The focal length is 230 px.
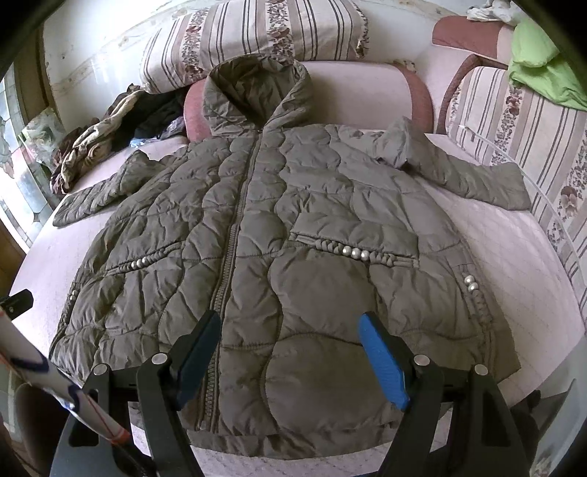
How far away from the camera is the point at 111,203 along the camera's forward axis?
1.251ft

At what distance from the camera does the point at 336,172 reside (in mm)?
332

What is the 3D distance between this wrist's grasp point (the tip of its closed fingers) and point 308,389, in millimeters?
56

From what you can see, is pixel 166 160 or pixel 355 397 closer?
pixel 355 397

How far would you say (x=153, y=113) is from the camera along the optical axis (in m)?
0.609

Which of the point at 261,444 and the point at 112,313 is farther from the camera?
the point at 112,313

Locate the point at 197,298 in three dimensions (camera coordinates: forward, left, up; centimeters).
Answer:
(19.1, 8.4, -4.2)

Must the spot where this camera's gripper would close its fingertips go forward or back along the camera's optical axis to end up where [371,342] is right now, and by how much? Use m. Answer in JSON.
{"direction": "back", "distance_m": 0.038}

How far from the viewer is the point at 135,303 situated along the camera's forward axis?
187 millimetres

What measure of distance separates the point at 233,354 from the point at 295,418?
0.065 m

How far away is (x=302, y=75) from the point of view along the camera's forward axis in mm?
439

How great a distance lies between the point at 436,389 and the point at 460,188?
0.418 meters

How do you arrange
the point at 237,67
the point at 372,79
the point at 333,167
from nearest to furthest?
the point at 333,167, the point at 237,67, the point at 372,79

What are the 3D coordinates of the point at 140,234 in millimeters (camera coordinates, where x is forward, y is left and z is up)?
(267, 210, 25)

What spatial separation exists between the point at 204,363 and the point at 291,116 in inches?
21.66

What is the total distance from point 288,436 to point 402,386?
4.35 inches

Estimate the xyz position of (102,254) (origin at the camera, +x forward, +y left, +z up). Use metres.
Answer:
(0.250, 0.279, -0.002)

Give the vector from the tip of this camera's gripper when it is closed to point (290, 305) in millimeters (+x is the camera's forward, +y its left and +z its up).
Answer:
(51, 1, -6)

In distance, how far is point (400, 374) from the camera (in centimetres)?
6.3

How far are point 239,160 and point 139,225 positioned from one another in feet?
0.712

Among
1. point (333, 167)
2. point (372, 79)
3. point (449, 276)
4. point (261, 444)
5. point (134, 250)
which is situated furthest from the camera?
point (372, 79)

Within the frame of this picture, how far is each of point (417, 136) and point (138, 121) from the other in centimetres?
91.3

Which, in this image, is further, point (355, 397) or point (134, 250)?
point (134, 250)

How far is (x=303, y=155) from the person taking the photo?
1.279 feet

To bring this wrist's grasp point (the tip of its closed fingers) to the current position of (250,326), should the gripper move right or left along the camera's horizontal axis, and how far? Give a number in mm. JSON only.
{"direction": "left", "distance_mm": 32}

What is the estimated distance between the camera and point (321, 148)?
1.328ft

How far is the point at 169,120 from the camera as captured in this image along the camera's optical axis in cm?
61.3
